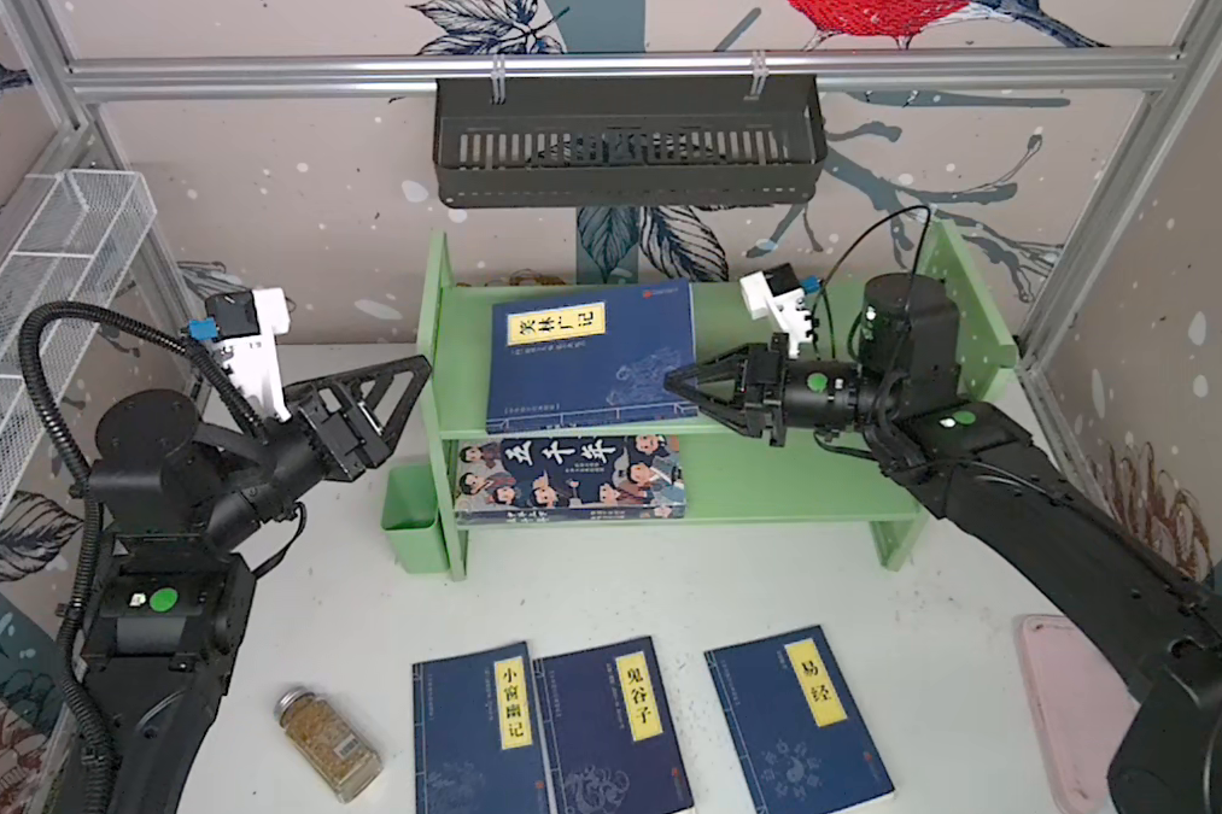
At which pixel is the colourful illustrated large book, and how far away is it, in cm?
(531, 478), 90.4 cm
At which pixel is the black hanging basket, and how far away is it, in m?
(490, 148), 0.948 m
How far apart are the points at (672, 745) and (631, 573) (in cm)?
20.7
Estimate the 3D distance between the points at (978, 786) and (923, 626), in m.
0.17
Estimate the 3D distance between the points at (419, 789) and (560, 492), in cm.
31.7
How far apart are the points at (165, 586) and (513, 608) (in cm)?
50.6
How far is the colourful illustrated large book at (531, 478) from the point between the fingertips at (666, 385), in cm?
21.6
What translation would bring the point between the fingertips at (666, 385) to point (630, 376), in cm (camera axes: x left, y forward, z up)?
3.0, 1.0, 0.8
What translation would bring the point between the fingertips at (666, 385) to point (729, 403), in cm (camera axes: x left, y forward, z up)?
-4.6, -4.4, -1.7
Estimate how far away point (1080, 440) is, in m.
1.17
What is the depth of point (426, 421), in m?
0.77
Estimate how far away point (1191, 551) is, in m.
0.96
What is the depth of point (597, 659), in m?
0.93
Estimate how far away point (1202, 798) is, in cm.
44.4
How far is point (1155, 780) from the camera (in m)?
0.47
